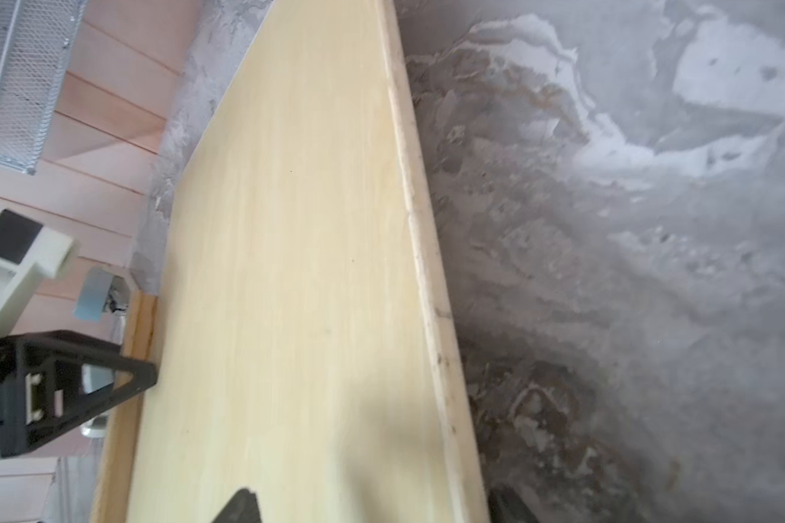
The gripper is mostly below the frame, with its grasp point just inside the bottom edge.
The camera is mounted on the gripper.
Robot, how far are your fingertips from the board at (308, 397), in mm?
roughly 43mm
